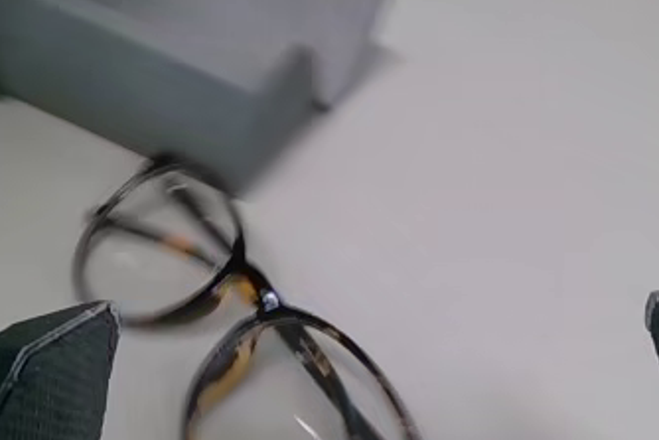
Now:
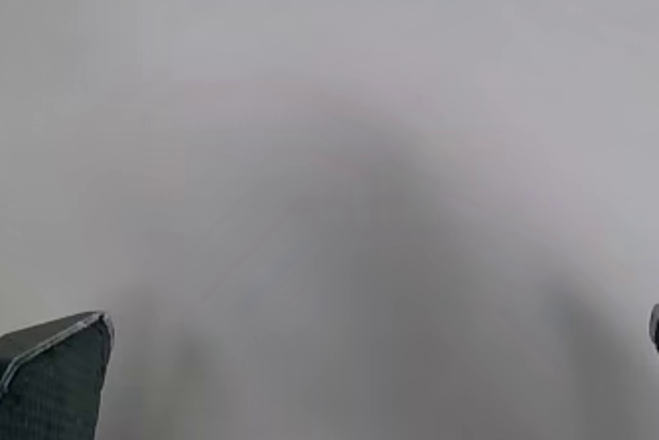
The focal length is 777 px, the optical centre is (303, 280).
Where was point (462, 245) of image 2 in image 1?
out of view
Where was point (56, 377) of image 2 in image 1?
on the gripper
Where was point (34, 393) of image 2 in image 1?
on the gripper
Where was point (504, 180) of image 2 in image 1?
out of view
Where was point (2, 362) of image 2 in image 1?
on the gripper
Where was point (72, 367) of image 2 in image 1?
on the gripper
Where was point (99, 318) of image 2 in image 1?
on the gripper
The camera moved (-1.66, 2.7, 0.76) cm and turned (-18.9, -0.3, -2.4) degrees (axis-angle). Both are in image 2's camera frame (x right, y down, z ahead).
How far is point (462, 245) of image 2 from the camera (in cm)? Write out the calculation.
In image 1: out of view, so can't triangulate
Depth ~ 14.8 cm
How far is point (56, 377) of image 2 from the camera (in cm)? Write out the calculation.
In image 1: it moves with the camera, so can't triangulate
Depth ~ 8.1 cm
